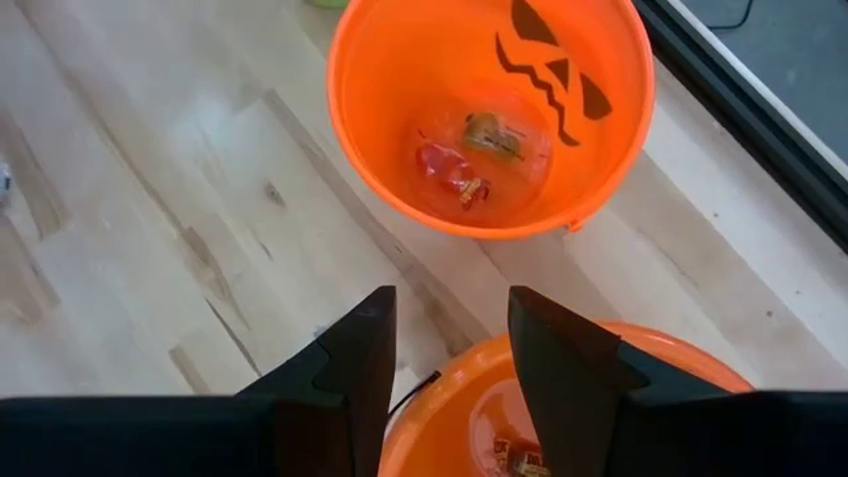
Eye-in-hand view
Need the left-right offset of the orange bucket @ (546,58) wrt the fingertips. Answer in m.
0.066 meters right to line up with the orange bucket @ (546,58).
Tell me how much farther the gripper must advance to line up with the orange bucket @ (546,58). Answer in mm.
Around 187 millimeters forward.
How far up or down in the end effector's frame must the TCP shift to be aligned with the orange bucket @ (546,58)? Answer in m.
The up/down move of the end effector in its own frame that lines it up with the orange bucket @ (546,58) is 0.066 meters up.
